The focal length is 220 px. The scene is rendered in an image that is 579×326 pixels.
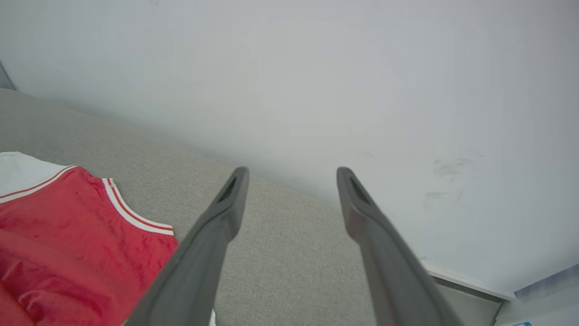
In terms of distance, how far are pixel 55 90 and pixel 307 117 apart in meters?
0.795

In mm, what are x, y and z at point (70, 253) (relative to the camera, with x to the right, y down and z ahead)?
(-285, 122, 275)

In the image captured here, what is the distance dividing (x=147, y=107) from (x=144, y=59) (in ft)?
0.449

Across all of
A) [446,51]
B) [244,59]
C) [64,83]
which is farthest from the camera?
[64,83]

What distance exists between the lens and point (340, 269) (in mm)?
369

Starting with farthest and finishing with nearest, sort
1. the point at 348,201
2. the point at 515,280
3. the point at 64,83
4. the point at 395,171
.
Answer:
the point at 515,280
the point at 64,83
the point at 395,171
the point at 348,201

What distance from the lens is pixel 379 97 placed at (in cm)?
46.3

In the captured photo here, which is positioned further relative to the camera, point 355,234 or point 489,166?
point 489,166

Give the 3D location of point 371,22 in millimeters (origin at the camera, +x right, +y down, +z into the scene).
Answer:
(150, -248, 393)

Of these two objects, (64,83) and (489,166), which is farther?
(64,83)

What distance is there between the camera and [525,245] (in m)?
0.609

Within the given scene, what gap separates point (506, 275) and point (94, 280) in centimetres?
108.3

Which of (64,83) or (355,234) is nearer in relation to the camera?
(355,234)

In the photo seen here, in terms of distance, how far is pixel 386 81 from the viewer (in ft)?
1.453

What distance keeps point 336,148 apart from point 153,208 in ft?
1.337

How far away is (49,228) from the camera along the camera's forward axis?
28.9cm

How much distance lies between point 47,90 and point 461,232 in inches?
52.85

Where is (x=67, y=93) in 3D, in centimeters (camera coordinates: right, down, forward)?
(-67.7, -20.7, 64.8)

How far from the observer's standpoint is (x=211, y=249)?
7.2 centimetres

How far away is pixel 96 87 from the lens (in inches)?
23.97

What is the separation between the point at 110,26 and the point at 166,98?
7.61 inches

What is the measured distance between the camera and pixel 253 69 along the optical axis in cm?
48.3

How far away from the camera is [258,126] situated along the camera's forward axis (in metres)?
0.562
